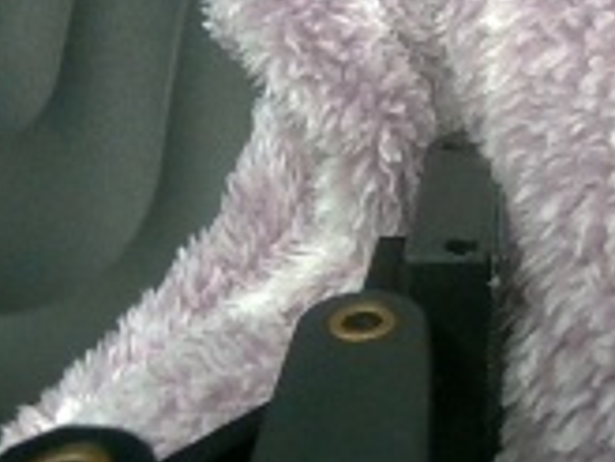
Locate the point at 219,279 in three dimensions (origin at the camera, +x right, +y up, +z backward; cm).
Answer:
(-1.2, -0.7, -12.9)

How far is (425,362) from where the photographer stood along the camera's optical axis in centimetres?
6.8

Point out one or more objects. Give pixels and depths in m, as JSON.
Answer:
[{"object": "fluffy cloth", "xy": [605, 88], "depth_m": 0.091}]

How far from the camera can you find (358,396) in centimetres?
6.5

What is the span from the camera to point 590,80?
9.3 cm

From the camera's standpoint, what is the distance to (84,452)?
6.7 centimetres

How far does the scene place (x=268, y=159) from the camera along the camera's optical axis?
129 mm

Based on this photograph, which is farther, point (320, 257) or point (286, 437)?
point (320, 257)

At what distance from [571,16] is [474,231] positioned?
36 millimetres

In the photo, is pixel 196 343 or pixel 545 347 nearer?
pixel 545 347

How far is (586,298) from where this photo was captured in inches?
3.29

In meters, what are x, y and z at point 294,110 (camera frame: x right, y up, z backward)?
(-0.002, 0.018, -0.123)

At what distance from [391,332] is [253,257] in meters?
0.057

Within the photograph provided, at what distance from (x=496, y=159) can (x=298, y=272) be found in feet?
0.112

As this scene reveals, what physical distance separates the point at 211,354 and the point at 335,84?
0.040 metres

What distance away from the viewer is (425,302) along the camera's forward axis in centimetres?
8.0

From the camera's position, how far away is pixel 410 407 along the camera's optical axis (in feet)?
0.207
